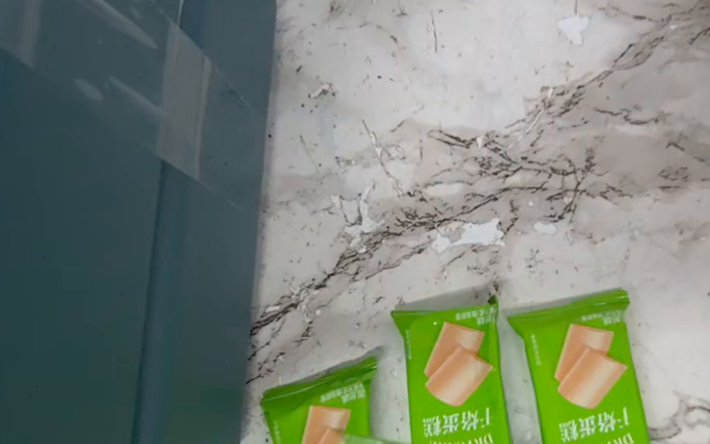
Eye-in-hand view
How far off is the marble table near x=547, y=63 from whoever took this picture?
Somewhere near 28.2 centimetres.
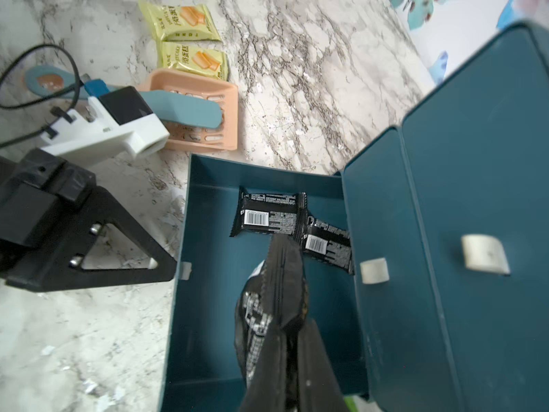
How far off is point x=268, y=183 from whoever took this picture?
Somewhere near 26.0 centimetres.
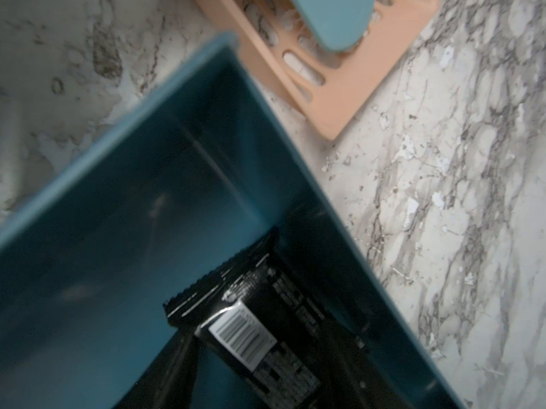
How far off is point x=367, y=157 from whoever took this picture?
Somewhere near 13.2 centimetres.
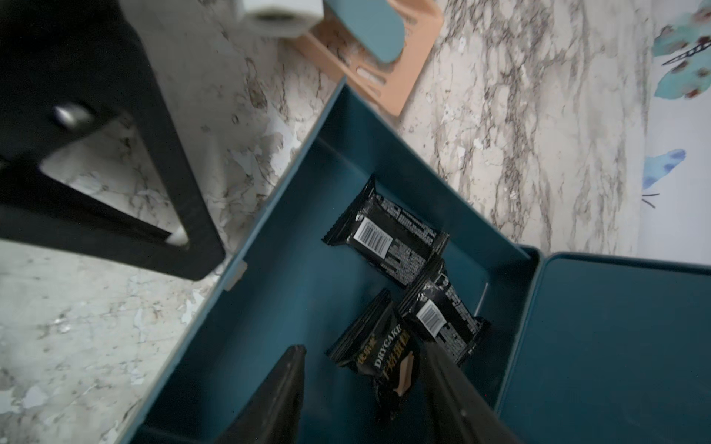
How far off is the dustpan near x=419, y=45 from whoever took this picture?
Somewhere near 17.7 centimetres.
